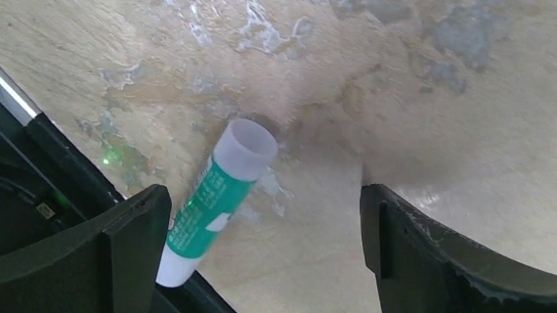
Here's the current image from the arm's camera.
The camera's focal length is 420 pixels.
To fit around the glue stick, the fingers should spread 1.7 centimeters.
